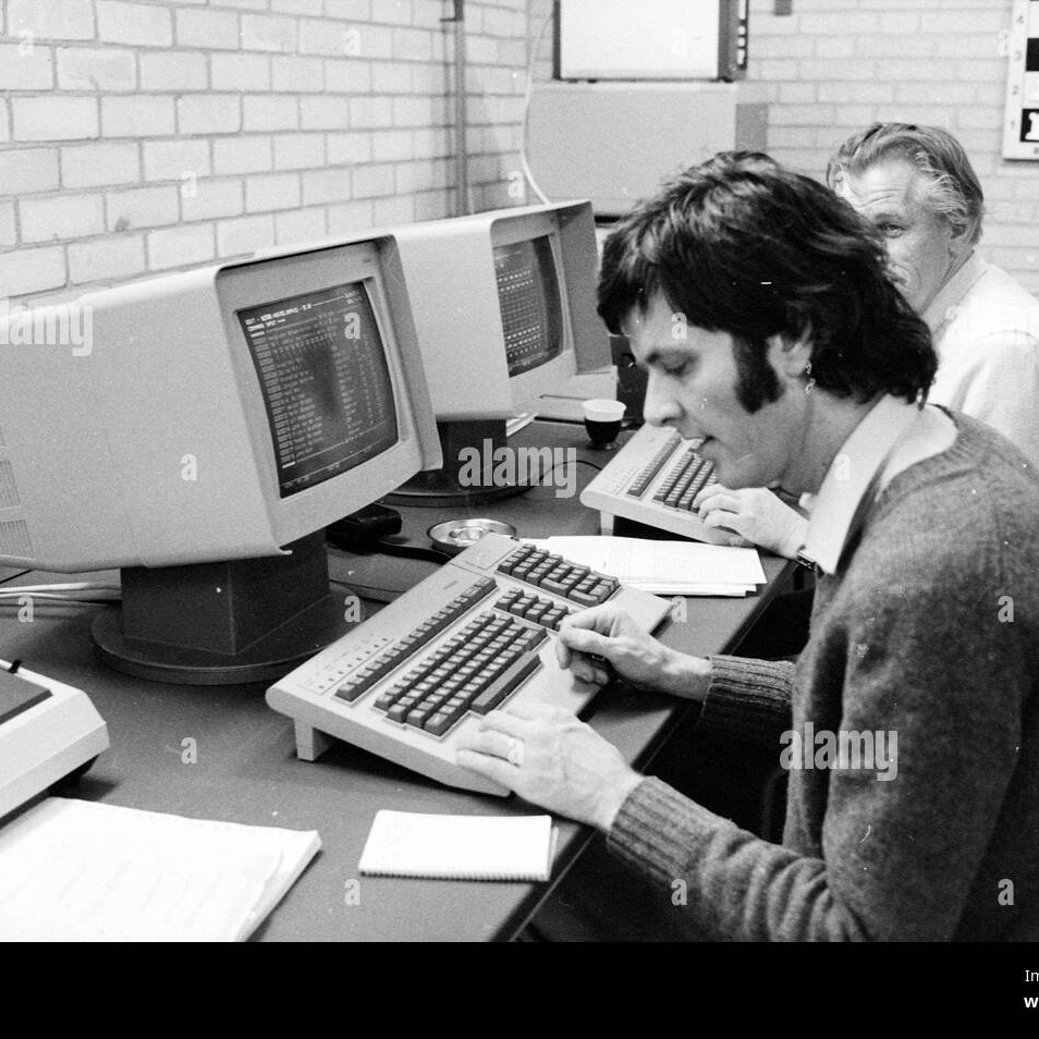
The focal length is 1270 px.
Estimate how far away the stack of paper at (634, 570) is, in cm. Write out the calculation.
Opposite edges: (536, 546), (761, 562)
Real size ≈ 33.9 cm
Size in the image = √((761 - 536)² + (562 - 546)²) = 226 px
Depth = focal length × real size / size in the image = 1270 × 33.9 / 226 = 190.5 cm
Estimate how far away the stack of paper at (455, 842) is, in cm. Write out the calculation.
Opposite edges: (363, 844), (554, 851)
Real size ≈ 17.1 cm
Size in the image = √((554 - 363)² + (851 - 844)²) = 191 px
Depth = focal length × real size / size in the image = 1270 × 17.1 / 191 = 113.7 cm
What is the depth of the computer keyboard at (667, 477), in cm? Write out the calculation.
Opposite edges: (580, 501), (735, 538)
Real size ≈ 26.9 cm
Size in the image = √((735 - 580)² + (538 - 501)²) = 159 px
Depth = focal length × real size / size in the image = 1270 × 26.9 / 159 = 214.9 cm
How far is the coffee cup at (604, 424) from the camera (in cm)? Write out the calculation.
Opposite edges: (604, 399), (604, 449)
Real size ≈ 10.2 cm
Size in the image = 449 - 399 = 50 px
Depth = focal length × real size / size in the image = 1270 × 10.2 / 50 = 259.1 cm
